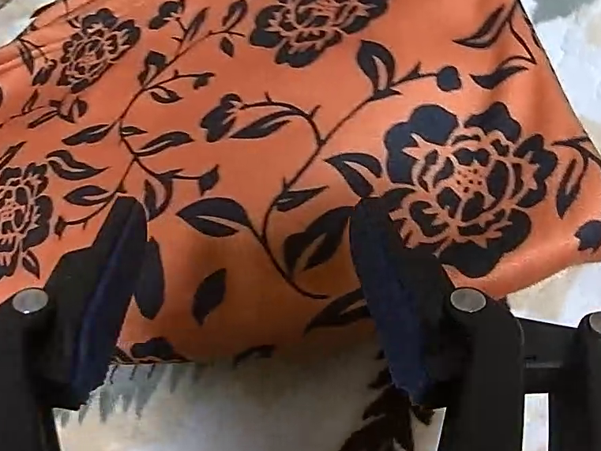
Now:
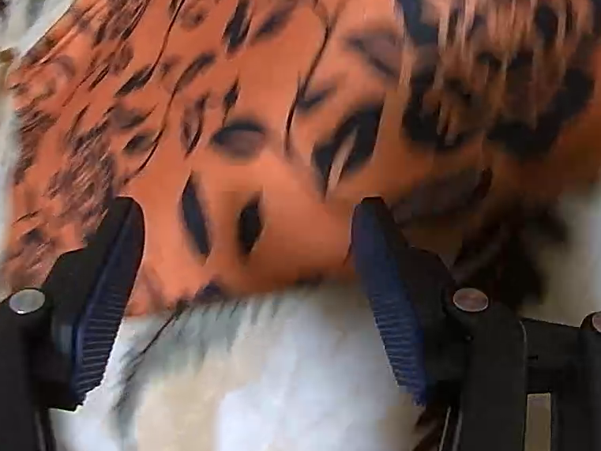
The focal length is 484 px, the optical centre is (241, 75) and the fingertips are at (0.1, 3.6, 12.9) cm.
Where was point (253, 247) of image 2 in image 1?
[206, 316]
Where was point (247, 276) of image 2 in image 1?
[195, 341]
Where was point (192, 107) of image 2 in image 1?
[159, 176]
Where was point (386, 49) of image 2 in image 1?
[367, 172]
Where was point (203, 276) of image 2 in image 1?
[146, 333]
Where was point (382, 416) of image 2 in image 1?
out of view
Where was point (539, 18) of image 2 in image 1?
[493, 176]
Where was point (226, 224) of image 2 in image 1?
[181, 290]
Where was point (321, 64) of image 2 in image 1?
[307, 171]
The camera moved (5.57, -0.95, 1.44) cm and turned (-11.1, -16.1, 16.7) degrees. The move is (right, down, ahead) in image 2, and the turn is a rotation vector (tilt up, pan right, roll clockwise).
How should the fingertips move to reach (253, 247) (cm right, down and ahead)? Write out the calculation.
Match in image 1: (206, 316)
Lens distortion: large, but it has little effect on this depth
With the camera's turn undone = (206, 316) rotated by (11.1, 16.1, -16.7) degrees = (395, 196)
Disparity in x = 395 − 253 = 142 px
Pixels from centre = 395 − 241 = 154 px
Depth = (focal length × move right − pixels from centre × move ahead) / disparity = (484 × 5.57 − 154 × 1.44) / 142 = (2695.88 − 221.76) / 142 = 2474.12 / 142 = 17.4 cm
Right of the camera ≈ 0.4 cm
Down from the camera ≈ 6.5 cm
From the fingertips = (right, down, depth) − fingertips = (0.4, 6.5, 17.4) − (0.1, 3.6, 12.9) = (0.3, 2.9, 4.5) cm
Between the fingers? no
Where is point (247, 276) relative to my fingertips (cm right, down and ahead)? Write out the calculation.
Match in image 1: (195, 341)
Lens distortion: large, but it has little effect on this depth
With the camera's turn undone = (195, 341) rotated by (11.1, 16.1, -16.7) degrees = (391, 219)
Disparity in x = 391 − 247 = 144 px
Pixels from centre = 391 − 241 = 150 px
Depth = (focal length × move right − pixels from centre × move ahead) / disparity = (484 × 5.57 − 150 × 1.44) / 144 = (2695.88 − 216) / 144 = 2479.88 / 144 = 17.2 cm
Right of the camera ≈ 0.2 cm
Down from the camera ≈ 7.6 cm
From the fingertips = (right, down, depth) − fingertips = (0.2, 7.6, 17.2) − (0.1, 3.6, 12.9) = (0.1, 4.0, 4.3) cm
Between the fingers? no
